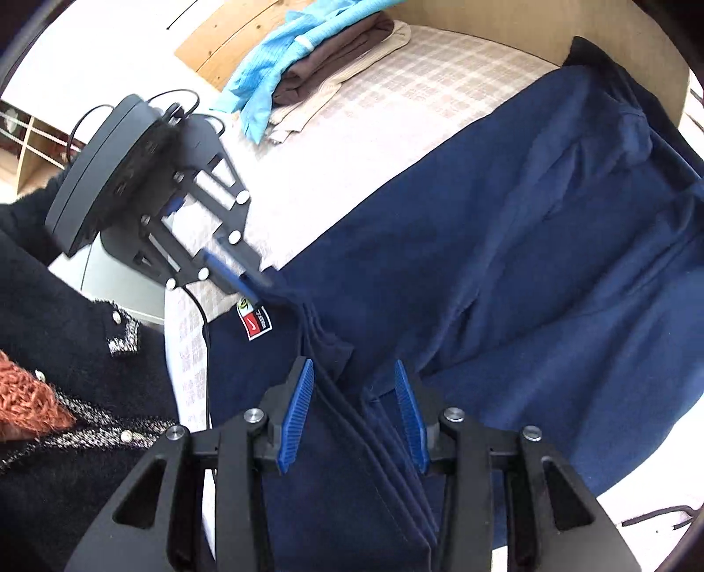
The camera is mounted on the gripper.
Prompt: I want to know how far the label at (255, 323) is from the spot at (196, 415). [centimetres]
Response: I get 17.0 centimetres.

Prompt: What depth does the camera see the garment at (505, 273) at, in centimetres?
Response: Looks like 13.2 centimetres.

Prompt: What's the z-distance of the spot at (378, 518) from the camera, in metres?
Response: Estimated at 0.124 metres.

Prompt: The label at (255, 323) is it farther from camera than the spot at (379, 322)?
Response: yes

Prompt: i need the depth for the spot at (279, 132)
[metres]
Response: Somewhere near 0.324 metres.

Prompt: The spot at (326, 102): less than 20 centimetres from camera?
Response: no

